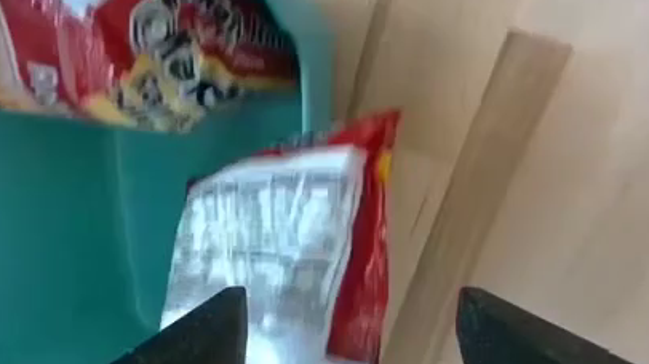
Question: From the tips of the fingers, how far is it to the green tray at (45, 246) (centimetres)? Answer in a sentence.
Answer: The distance separating the green tray at (45, 246) from the fingertips is 18.1 cm.

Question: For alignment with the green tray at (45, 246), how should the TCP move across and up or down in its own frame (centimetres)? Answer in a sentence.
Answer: In the end effector's frame, pointing the fingers straight at the green tray at (45, 246) calls for a shift of 13.0 cm left and 3.7 cm down.

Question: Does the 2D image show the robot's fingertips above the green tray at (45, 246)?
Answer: No.

